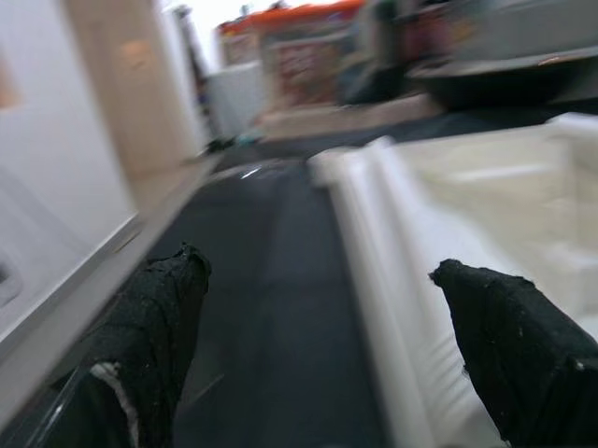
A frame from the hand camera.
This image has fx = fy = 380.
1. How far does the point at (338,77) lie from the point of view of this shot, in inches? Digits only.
44.1
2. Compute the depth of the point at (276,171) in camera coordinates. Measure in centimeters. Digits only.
61.1
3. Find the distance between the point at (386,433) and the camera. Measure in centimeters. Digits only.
18.8
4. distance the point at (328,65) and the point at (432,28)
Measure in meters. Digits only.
0.293
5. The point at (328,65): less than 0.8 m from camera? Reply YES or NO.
NO
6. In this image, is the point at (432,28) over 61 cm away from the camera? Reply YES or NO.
YES
